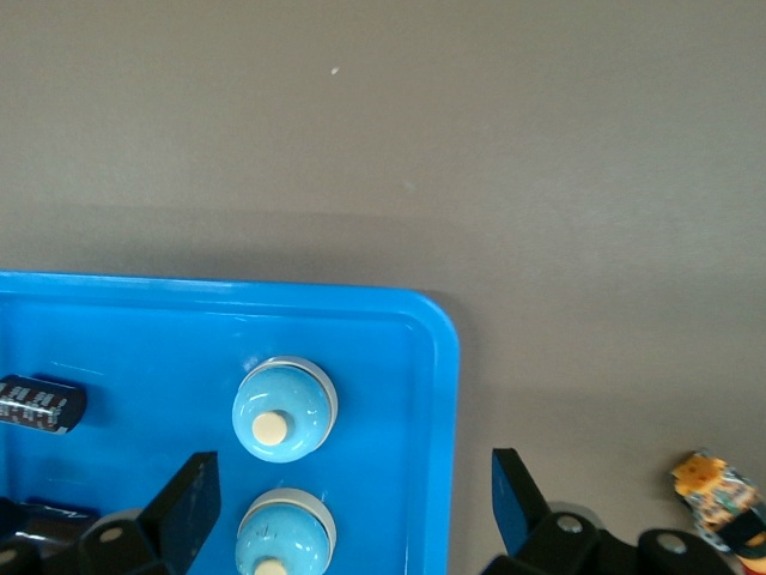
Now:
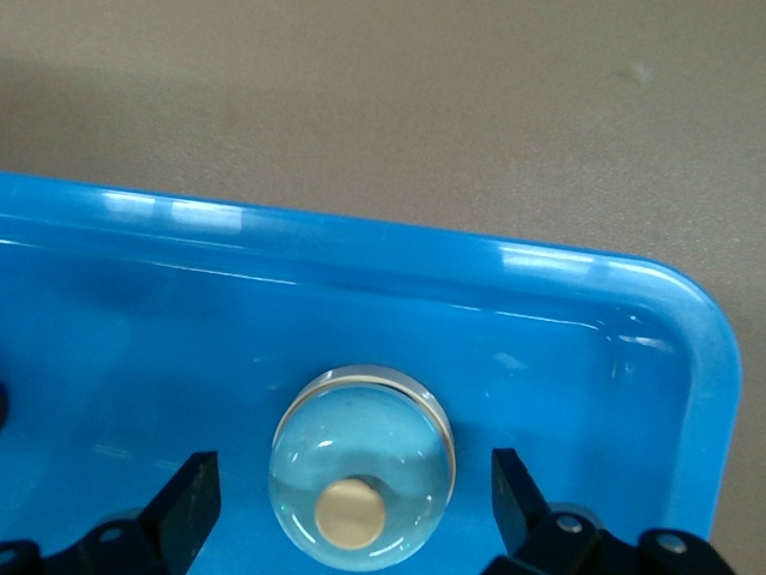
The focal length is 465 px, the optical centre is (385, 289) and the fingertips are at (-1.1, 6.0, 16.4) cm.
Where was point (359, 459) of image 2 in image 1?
[274, 402]
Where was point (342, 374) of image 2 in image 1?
[271, 361]
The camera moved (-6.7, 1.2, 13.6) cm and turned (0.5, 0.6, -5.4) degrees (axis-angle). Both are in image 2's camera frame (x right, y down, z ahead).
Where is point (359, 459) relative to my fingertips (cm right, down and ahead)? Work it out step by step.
Match in image 1: (274, 402)
Lens distortion: small
Corrected for the turn = (274, 402) rotated by (-0.5, -0.6, 5.4) degrees = (258, 395)
Disparity in x = 258 - 359 = -101 px
Pixels from centre = 258 - 385 = -127 px
Depth = (focal length * move right - pixels from centre * move ahead) / disparity = (465 * (-6.7) - (-127) * 13.6) / (-101) = (-3115.5 - (-1727.2)) / (-101) = -1388.3 / (-101) = 13.7 cm
Right of the camera = (x - centre x) * depth / focal length = (359 - 385) * 13.7 / 465 = -0.8 cm
Down from the camera = (y - centre y) * depth / focal length = (459 - 289) * 13.7 / 465 = 5.0 cm
From the fingertips = (right, down, depth) - fingertips = (-0.8, 5.0, 13.7) - (-1.1, 6.0, 16.4) = (0.3, -1.0, -2.7) cm
Would the fingertips close on that exact spot? maybe
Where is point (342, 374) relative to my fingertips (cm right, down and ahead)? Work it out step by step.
Match in image 1: (271, 361)
Lens distortion: small
Corrected for the turn = (271, 361) rotated by (-0.5, -0.6, 5.4) degrees = (259, 354)
Disparity in x = 259 - 342 = -83 px
Pixels from centre = 259 - 385 = -126 px
Depth = (focal length * move right - pixels from centre * move ahead) / disparity = (465 * (-6.7) - (-126) * 13.6) / (-83) = (-3115.5 - (-1713.6)) / (-83) = -1401.9 / (-83) = 16.9 cm
Right of the camera = (x - centre x) * depth / focal length = (342 - 385) * 16.9 / 465 = -1.6 cm
Down from the camera = (y - centre y) * depth / focal length = (374 - 289) * 16.9 / 465 = 3.1 cm
From the fingertips = (right, down, depth) - fingertips = (-1.6, 3.1, 16.9) - (-1.1, 6.0, 16.4) = (-0.5, -2.9, 0.5) cm
Would the fingertips close on that exact spot? no
